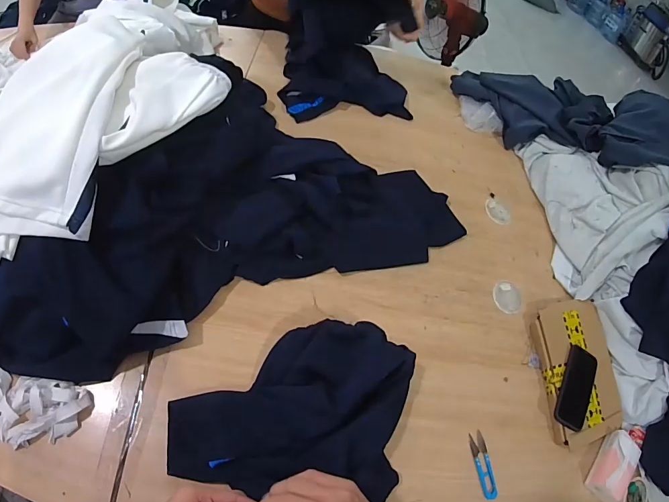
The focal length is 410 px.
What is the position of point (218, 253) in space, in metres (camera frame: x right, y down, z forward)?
(-0.178, 0.004, 0.616)

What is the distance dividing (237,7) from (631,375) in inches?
80.46

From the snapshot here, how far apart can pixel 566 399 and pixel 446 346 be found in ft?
0.858

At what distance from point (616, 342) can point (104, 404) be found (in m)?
0.943

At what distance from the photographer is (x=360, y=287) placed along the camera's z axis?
0.709 m

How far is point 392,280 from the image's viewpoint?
0.725 metres

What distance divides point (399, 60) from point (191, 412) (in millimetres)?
1006

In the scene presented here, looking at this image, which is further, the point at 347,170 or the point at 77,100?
the point at 347,170

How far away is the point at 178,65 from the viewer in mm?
541

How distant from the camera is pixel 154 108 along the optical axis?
1.639 ft

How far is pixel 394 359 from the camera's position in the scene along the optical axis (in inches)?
22.26

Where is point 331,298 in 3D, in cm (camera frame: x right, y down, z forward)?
(-0.4, 7.9, 68.2)

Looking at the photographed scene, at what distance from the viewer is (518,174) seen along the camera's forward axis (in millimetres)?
939

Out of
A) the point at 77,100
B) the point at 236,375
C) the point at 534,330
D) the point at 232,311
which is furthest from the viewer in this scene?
the point at 534,330

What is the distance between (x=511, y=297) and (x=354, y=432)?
0.419m

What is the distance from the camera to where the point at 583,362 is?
26.51 inches

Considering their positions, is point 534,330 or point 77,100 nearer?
point 77,100

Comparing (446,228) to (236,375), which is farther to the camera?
(446,228)

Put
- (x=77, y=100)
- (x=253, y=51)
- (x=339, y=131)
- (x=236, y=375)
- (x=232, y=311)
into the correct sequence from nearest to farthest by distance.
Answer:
1. (x=77, y=100)
2. (x=236, y=375)
3. (x=232, y=311)
4. (x=339, y=131)
5. (x=253, y=51)

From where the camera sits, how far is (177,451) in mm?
502

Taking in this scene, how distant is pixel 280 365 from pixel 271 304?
0.109 meters

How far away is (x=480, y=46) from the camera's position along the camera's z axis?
9.636ft

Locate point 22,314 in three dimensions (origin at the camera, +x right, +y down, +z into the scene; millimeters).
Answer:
(-432, 86, 452)
